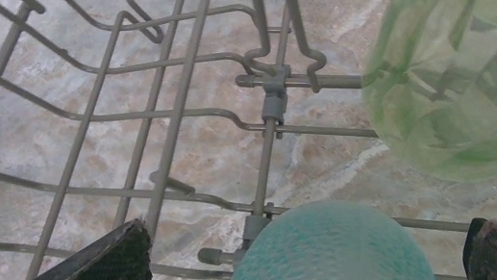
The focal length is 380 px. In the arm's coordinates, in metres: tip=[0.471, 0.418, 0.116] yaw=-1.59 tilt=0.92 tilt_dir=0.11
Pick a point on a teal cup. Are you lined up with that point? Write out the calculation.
Teal cup: at (328, 271)
Where the gripper would land, going straight down: (305, 241)
Error right in the picture ≈ 0.007 m
Error up in the picture ≈ -0.008 m
Picture right, in the arm's axes = (cos(yaw), sin(yaw)) = (cos(-1.59), sin(-1.59)) = (-0.019, -1.000)
Picture up, in the arm's axes = (-sin(yaw), cos(yaw)) = (1.000, -0.019)
Move = error right × picture right + error up × picture up = 0.007 × (-0.019, -1.000) + (-0.008) × (1.000, -0.019) = (-0.008, -0.007) m
Target = tip + move = (0.471, 0.418) + (-0.008, -0.007) = (0.463, 0.411) m
Distance to move = √((-0.008)² + (-0.007)²) = 0.011 m
Lined up (within 0.02 m)? 0.011 < 0.02, so yes
